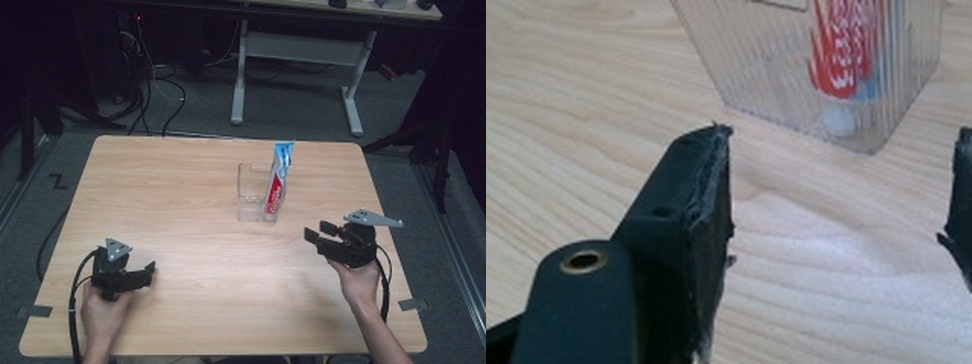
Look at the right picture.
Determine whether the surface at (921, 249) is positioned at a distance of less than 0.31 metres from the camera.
yes
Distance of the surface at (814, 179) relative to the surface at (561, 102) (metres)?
0.184 metres
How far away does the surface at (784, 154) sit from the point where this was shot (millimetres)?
272 millimetres
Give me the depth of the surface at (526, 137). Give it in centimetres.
34.7 centimetres
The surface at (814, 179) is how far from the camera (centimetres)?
25.7 centimetres
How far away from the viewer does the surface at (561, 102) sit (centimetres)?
35.6 centimetres
